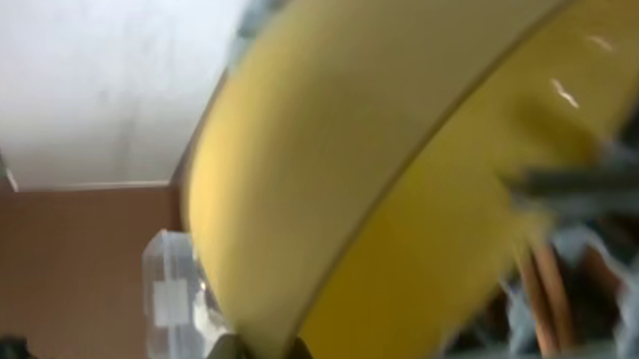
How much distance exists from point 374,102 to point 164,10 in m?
0.575

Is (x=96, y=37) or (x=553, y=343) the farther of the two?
(x=96, y=37)

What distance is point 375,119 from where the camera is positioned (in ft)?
0.276

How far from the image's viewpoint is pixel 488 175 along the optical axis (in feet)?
0.605

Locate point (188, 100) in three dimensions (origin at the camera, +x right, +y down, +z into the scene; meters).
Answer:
(-0.220, -0.131, 0.840)

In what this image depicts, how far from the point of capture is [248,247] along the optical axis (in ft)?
0.305

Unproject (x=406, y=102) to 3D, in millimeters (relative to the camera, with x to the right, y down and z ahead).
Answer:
(13, -12, 82)

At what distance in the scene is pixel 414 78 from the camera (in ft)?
0.273

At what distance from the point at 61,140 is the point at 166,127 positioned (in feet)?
0.665

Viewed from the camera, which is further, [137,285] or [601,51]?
[137,285]

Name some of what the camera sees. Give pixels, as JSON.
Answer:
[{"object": "bowl", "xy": [431, 159]}]

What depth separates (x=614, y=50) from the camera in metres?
0.158

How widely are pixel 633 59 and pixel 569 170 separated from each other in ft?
0.127

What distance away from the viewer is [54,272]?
1.124m

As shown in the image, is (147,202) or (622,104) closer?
(622,104)

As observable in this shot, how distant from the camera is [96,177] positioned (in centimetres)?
115.7

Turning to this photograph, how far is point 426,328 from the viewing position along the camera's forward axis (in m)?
0.184

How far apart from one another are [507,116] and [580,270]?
0.265 ft
